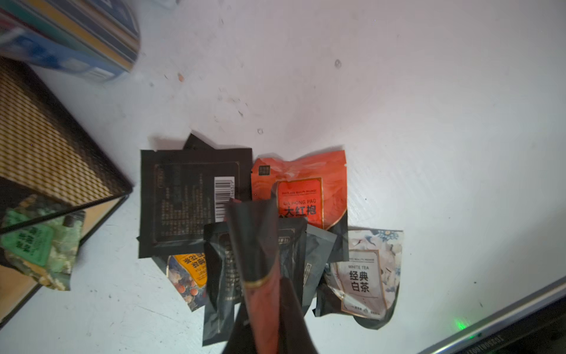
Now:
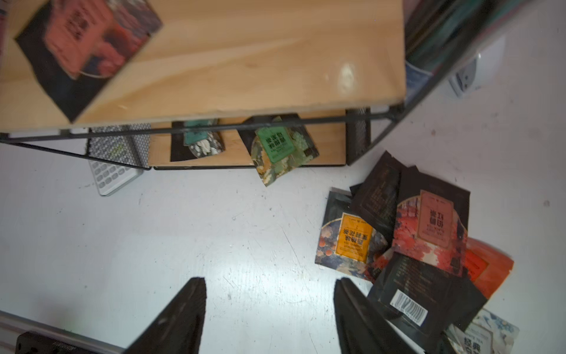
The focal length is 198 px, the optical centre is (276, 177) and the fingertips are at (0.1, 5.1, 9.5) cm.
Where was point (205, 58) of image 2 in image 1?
out of view
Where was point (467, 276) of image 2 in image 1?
[304, 224]
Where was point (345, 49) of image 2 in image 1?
out of view
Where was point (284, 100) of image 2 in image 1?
out of view
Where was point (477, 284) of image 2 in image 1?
[326, 207]
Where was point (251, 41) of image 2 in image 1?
out of view
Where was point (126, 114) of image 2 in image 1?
out of view
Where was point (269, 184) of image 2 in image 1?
[68, 286]
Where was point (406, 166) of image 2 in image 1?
[183, 143]
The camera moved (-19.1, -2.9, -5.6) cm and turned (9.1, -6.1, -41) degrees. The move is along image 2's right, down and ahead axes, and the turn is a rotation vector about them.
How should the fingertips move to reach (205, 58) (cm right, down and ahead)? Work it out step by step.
In image 1: out of view, so can't triangulate
Depth by eye ≈ 11.9 cm
Right of the camera ≈ -4.2 cm
Down from the camera ≈ -6.7 cm
Offset = (right, down, depth) − fingertips = (-4.2, -6.7, 11.9) − (0.1, 5.1, 9.5) = (-4.3, -11.8, 2.4) cm
Between the fingers? no
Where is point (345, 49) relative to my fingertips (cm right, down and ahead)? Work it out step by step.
In image 1: out of view, so can't triangulate
Depth by eye ≈ 10.0 cm
Right of the camera ≈ 3.5 cm
Down from the camera ≈ -6.0 cm
Offset = (right, down, depth) − fingertips = (3.5, -6.0, 10.0) − (0.1, 5.1, 9.5) = (3.4, -11.1, 0.5) cm
Between the fingers? no
